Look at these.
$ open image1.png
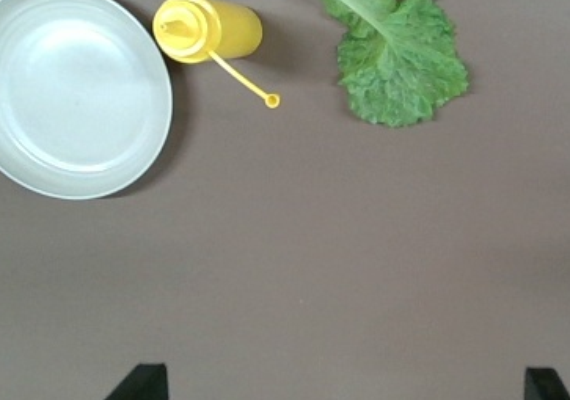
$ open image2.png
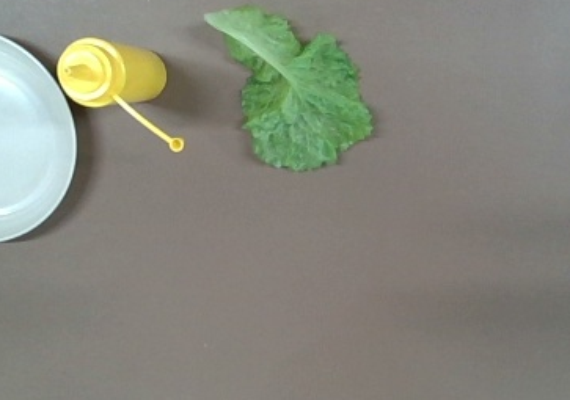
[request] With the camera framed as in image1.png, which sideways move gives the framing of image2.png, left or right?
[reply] right
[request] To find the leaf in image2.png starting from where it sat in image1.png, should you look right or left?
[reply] left
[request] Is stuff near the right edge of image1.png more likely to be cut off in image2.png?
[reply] no
